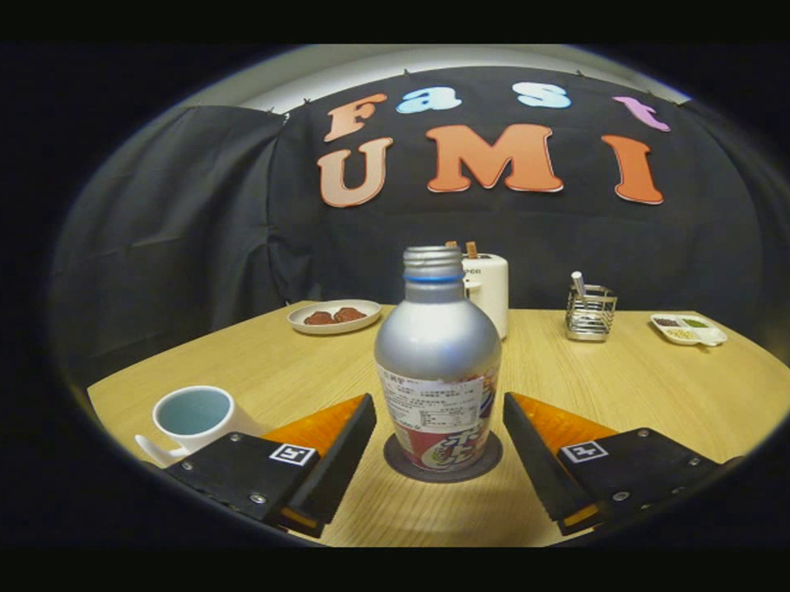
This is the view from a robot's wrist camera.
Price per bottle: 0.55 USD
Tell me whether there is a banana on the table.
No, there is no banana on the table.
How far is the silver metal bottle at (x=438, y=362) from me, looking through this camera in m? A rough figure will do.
0.13 m.
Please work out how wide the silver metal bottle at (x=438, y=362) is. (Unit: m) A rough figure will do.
0.07 m.
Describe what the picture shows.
An open two-jaw gripper faces a silver bottle on a wooden table with a mug, a plate of food and other items, in front of a black curtain with letters reading "Fast UMI".
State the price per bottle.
0.55 USD
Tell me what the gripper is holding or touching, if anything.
Nothing; its jaws are open.
